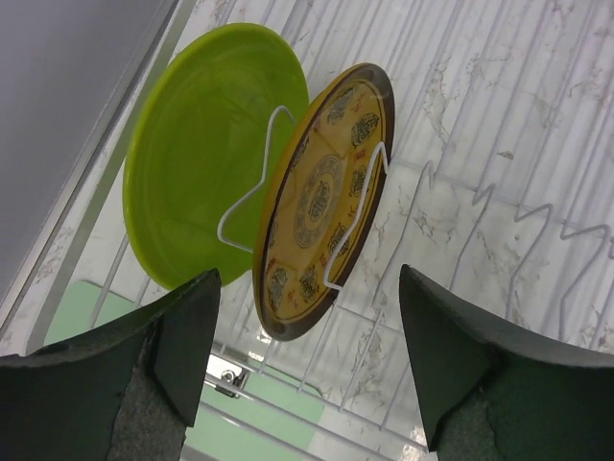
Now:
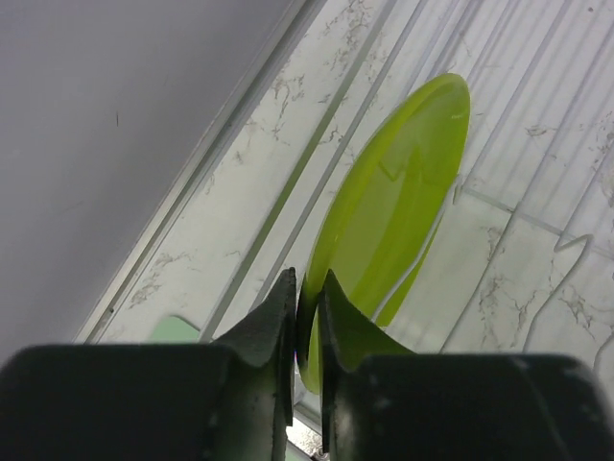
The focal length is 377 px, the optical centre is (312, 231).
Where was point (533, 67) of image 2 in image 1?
[371, 29]
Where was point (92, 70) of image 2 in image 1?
out of view
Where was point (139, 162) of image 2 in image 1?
[29, 144]
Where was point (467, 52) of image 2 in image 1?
[317, 20]
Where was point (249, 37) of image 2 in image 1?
[128, 21]
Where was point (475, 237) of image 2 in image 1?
hidden
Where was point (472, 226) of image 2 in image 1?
hidden
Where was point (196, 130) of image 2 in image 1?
[85, 110]
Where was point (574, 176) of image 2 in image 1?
[409, 115]
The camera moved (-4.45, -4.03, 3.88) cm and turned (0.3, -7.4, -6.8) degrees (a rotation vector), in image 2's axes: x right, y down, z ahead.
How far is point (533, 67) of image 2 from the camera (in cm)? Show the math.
Match in image 1: (371, 29)
Lens distortion: small
With the camera's turn undone = (371, 29) rotated by (-0.3, 7.4, 6.8) degrees = (446, 36)
Shift in x = 446 - 533 = -87 px
Pixels from centre = 446 - 312 = 134 px
Depth = (focal length * move right - pixels from centre * move ahead) / shift = (377 * (-4.45) - 134 * 3.88) / (-87) = (-1677.65 - 519.92) / (-87) = -2197.57 / (-87) = 25.3 cm
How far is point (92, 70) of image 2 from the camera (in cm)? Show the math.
Match in image 1: out of view, so can't triangulate
Estimated depth ~ 21.8 cm
